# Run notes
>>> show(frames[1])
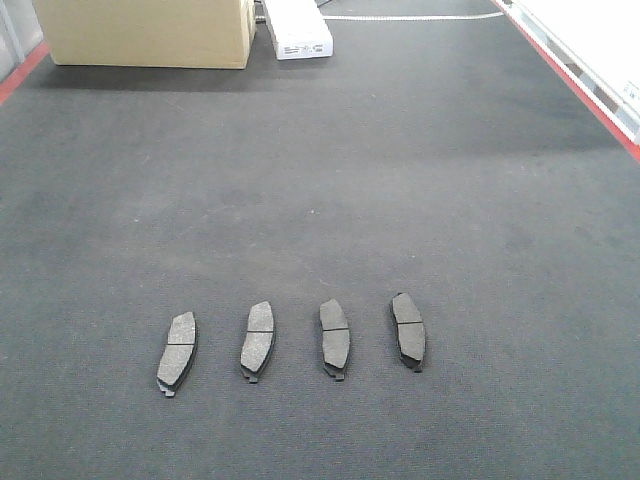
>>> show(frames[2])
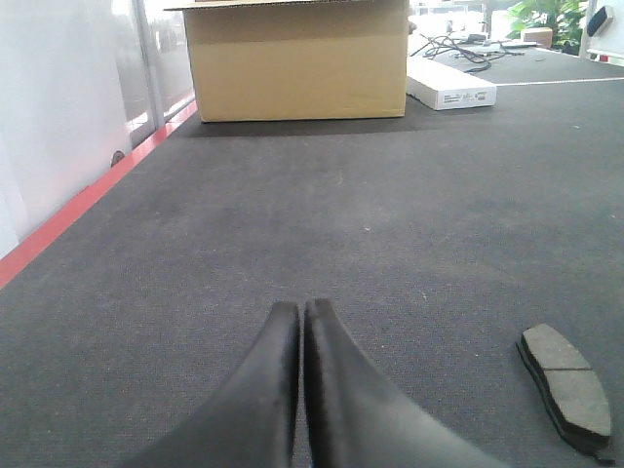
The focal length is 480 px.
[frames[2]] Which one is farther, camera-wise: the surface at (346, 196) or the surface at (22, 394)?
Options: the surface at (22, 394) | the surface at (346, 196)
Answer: the surface at (346, 196)
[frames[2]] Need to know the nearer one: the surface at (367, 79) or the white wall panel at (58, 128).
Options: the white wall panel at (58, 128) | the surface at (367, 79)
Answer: the white wall panel at (58, 128)
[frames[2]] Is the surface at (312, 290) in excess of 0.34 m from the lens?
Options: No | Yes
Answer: Yes
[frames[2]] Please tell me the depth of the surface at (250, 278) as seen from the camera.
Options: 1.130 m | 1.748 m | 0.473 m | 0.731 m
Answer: 0.473 m
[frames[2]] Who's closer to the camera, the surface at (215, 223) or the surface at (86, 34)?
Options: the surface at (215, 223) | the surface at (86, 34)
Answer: the surface at (215, 223)
